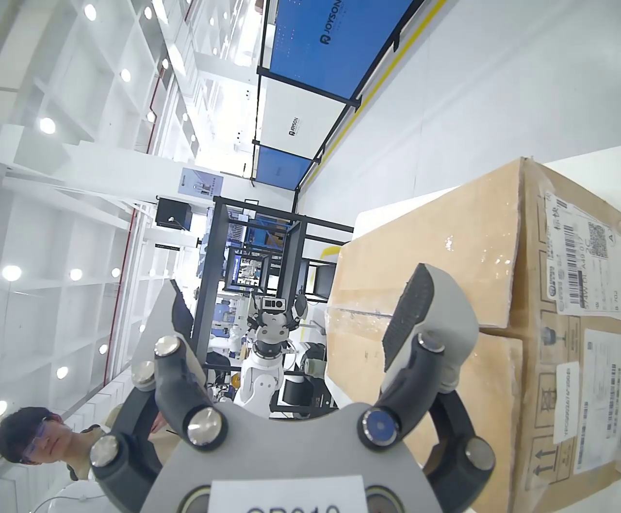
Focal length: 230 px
The camera depth at the surface at (493, 29) is 107.0 centimetres.
The cardboard at pixel (436, 233) sits 22.0 centimetres from the camera.
Comparing the surface at (444, 14) with the surface at (448, 440), the object at greater depth is the surface at (444, 14).
A string stretched from the cardboard at pixel (436, 233) to the surface at (448, 440) would measure 18.9 centimetres.
The z-distance from the camera to the surface at (472, 125) is 113.0 centimetres.
